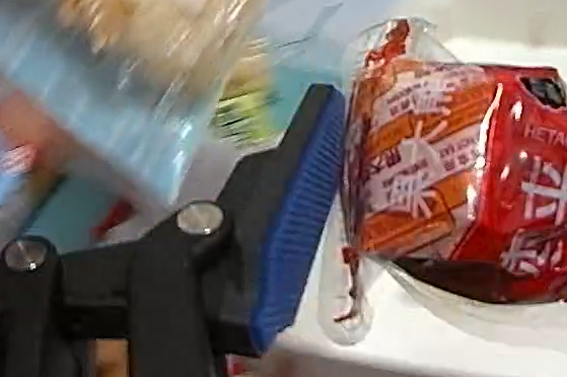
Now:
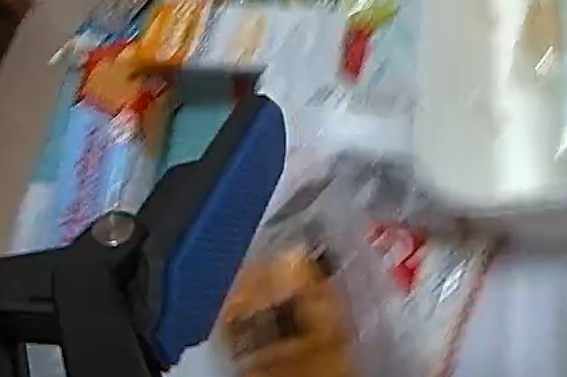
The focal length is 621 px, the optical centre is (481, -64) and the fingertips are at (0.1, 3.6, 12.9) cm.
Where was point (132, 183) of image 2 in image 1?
[6, 210]
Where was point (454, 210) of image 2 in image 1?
[282, 342]
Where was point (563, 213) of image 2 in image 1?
[390, 376]
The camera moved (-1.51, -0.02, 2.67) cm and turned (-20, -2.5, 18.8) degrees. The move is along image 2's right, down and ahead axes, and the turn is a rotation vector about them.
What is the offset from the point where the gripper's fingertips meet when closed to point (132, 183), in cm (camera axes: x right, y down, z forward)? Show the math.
Same point in image 1: (6, 210)
Lens distortion: too large to triangulate
Estimated depth ≈ 28.1 cm
Right of the camera ≈ -19.1 cm
Down from the camera ≈ 13.6 cm
Offset = (right, down, depth) - fingertips = (-19.1, 13.6, 28.1) - (0.1, 3.6, 12.9) = (-19.2, 10.0, 15.2) cm
Between the fingers? no
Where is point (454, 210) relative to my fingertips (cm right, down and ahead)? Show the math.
Same point in image 1: (282, 342)
Lens distortion: too large to triangulate
Estimated depth ≈ 17.7 cm
Right of the camera ≈ -0.8 cm
Down from the camera ≈ 8.4 cm
Offset = (right, down, depth) - fingertips = (-0.8, 8.4, 17.7) - (0.1, 3.6, 12.9) = (-0.9, 4.8, 4.8) cm
Between the fingers? no
